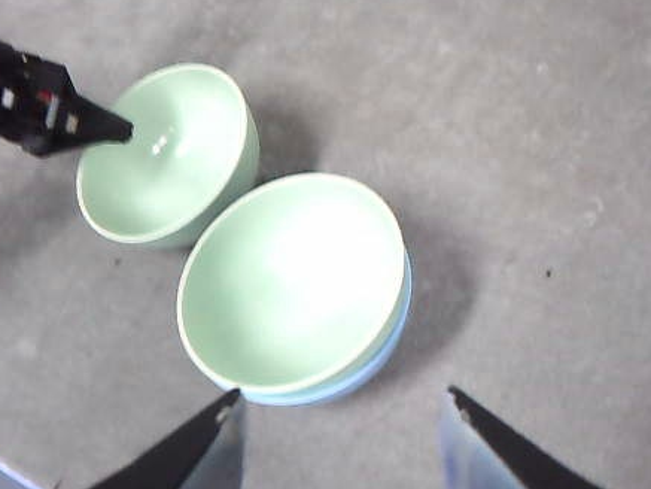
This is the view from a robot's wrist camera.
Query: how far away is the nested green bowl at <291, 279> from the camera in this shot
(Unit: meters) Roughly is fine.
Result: 0.42 m.
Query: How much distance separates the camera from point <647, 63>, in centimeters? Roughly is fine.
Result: 46 cm.
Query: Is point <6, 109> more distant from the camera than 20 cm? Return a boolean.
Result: True
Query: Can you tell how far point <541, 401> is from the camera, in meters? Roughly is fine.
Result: 0.37 m.
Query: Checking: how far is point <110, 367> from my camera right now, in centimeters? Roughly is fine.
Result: 45 cm.
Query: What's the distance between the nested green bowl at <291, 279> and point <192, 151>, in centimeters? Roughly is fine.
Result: 14 cm.
